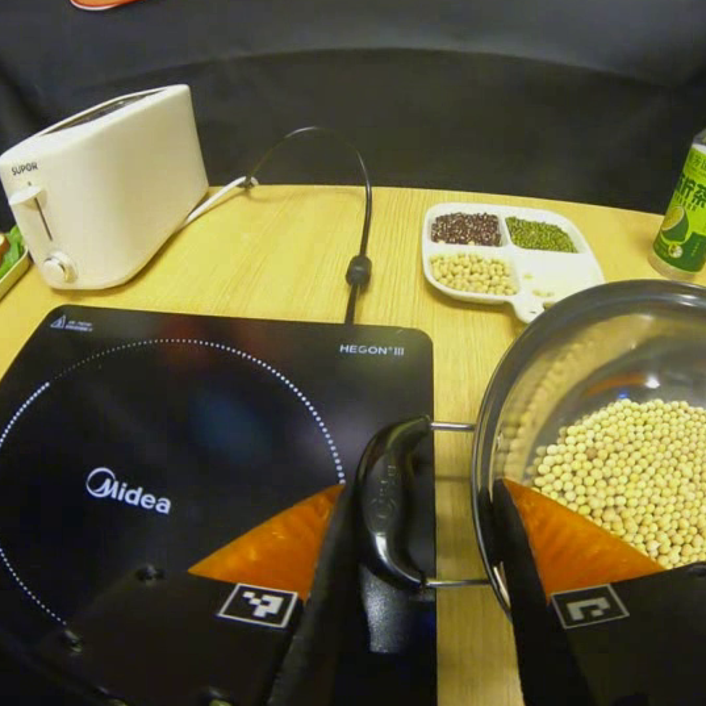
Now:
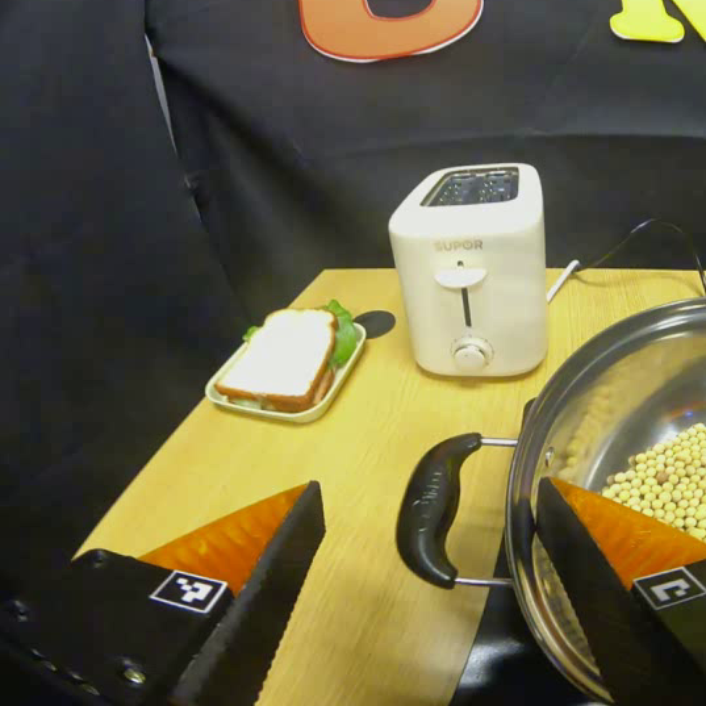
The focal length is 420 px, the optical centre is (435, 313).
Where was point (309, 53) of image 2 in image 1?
[69, 6]
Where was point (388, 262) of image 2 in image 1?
hidden
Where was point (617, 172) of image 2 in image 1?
[315, 89]
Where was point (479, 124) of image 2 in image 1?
[185, 51]
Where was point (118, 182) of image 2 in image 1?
out of view
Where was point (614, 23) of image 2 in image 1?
out of view
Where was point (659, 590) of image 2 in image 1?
on the gripper
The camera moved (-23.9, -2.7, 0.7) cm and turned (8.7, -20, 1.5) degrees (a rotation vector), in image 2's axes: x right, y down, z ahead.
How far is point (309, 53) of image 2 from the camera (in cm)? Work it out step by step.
In image 1: (69, 6)
Lens distortion: too large to triangulate
Depth by eye ≈ 46.5 cm
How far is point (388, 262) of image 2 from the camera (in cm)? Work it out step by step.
In image 1: hidden, so can't triangulate
Depth by eye ≈ 63.8 cm
